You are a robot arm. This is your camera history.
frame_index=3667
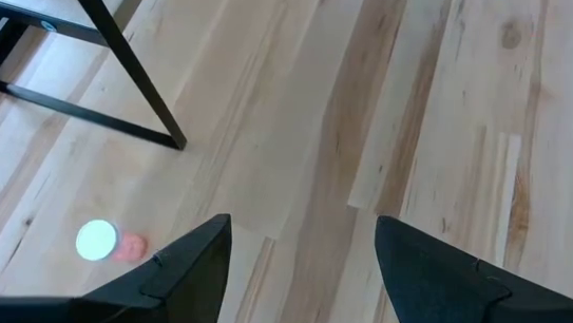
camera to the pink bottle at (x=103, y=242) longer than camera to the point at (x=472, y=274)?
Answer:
Yep.
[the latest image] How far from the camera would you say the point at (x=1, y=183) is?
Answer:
11.5 inches.
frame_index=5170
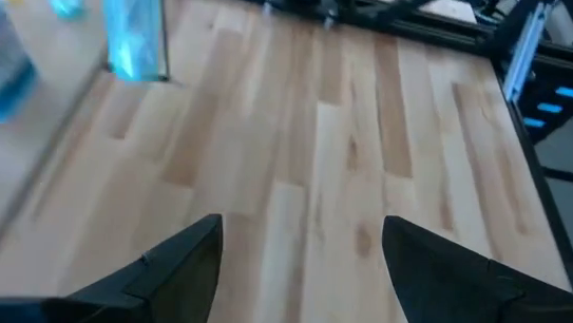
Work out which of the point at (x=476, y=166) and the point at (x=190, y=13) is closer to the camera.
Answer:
The point at (x=476, y=166).
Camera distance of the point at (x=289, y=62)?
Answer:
20.7 inches.
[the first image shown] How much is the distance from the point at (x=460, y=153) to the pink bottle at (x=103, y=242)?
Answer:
12.6 inches.
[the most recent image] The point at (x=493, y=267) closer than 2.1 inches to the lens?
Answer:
Nope.
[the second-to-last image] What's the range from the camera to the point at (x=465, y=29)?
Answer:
14.0 inches.
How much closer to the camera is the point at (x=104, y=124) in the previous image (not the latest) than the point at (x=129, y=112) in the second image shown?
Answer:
4.0 inches.
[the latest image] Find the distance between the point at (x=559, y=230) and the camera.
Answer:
17.2 inches.
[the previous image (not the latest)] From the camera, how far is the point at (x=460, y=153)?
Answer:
12.2 inches.
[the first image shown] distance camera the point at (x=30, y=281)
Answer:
10.5 inches.
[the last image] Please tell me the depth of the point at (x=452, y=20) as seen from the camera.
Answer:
25.3 inches.
